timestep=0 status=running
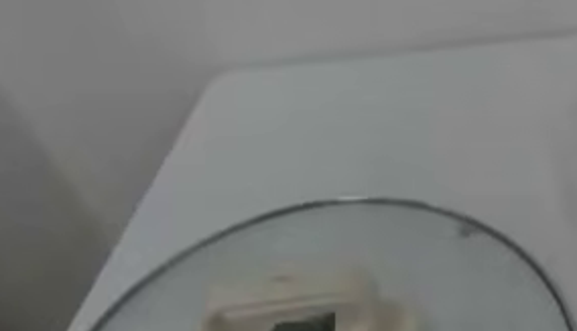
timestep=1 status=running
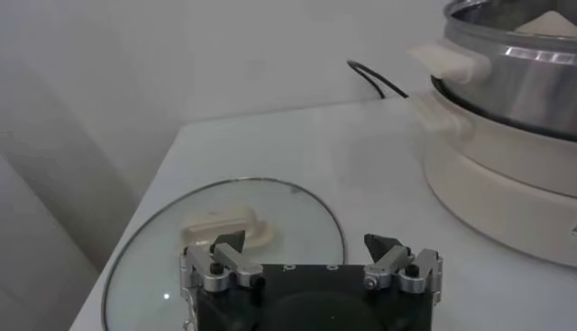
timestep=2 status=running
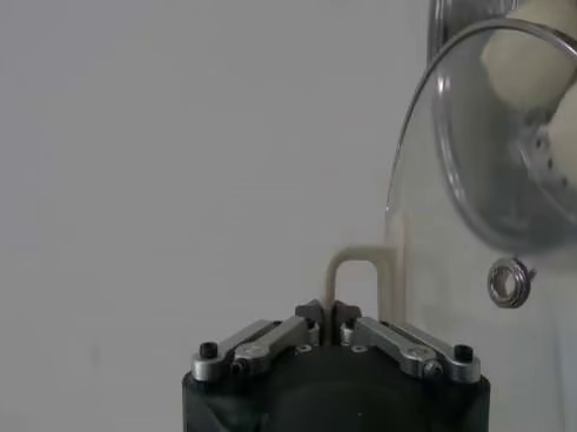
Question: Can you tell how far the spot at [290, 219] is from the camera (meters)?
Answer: 0.521

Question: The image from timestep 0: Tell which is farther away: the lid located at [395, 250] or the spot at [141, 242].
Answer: spot at [141, 242]

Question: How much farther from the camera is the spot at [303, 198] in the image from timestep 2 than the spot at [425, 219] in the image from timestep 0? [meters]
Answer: 0.091

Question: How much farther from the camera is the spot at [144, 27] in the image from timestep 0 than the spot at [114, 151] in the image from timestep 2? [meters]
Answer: 0.128

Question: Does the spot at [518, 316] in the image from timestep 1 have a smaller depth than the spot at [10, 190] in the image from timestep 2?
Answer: Yes.

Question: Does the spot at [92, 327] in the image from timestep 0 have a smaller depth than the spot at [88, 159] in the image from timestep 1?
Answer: Yes.

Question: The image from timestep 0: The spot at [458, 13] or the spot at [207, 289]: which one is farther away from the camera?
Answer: spot at [458, 13]

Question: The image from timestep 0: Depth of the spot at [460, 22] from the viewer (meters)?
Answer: 0.625

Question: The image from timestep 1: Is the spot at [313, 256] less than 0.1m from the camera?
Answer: No.

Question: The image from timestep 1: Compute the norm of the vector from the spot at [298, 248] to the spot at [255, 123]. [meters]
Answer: 0.345

